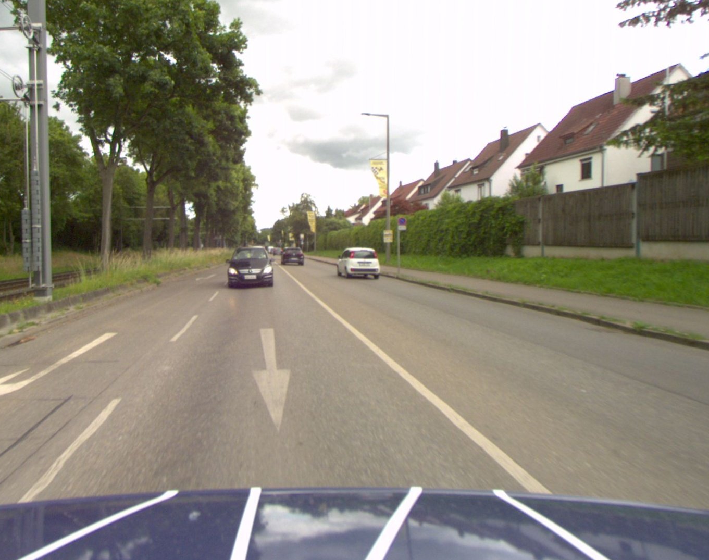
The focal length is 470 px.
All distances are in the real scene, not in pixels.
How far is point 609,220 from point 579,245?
5.66 ft

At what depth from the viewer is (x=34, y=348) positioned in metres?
7.59

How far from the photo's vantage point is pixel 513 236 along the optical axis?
23.6 metres

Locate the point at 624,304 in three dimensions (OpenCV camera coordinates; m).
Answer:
(6.45, 0.55, 13.66)

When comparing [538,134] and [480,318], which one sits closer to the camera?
[480,318]

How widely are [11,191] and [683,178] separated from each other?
1438 inches

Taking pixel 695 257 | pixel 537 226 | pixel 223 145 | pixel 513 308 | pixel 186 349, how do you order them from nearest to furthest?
pixel 186 349 < pixel 513 308 < pixel 695 257 < pixel 537 226 < pixel 223 145

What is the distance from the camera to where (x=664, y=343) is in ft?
30.2

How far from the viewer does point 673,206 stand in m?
15.5

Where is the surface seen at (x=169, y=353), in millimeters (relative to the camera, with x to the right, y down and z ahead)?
(-2982, 1179, 7157)

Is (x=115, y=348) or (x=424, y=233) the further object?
(x=424, y=233)

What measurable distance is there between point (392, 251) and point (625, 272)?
26.0 metres

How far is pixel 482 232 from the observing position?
2604cm

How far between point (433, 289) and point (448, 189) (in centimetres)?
4633

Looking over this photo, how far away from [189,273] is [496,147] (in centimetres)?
4065

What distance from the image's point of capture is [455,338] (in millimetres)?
9472

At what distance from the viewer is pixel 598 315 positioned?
1233 cm

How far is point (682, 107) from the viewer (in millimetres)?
15595

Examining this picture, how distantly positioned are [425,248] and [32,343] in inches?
1083

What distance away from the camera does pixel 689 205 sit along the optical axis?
49.3ft

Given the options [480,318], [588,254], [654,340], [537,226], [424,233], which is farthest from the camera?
[424,233]

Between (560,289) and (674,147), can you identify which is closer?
(674,147)

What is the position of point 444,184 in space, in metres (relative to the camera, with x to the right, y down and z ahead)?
(10.71, -12.52, 64.67)
